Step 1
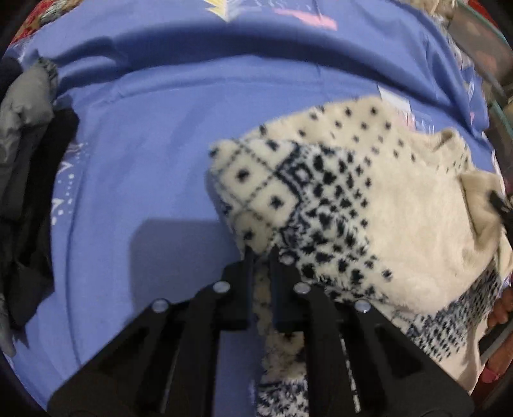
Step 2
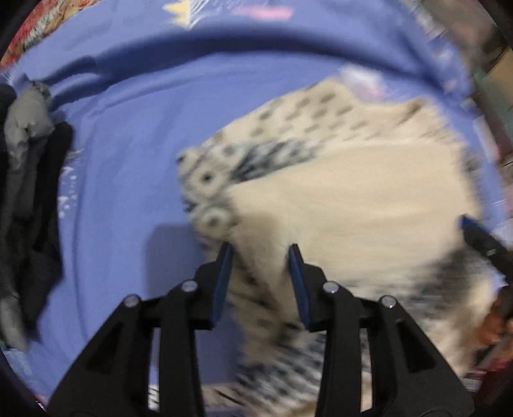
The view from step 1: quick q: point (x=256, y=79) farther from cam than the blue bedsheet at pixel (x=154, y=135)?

Yep.

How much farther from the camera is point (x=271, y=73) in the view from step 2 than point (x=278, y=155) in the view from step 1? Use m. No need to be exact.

0.11 meters.

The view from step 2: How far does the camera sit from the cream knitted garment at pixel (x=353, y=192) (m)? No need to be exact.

Approx. 0.14 meters.

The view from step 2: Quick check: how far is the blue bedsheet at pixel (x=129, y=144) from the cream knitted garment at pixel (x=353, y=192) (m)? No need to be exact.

Approx. 0.23 meters.

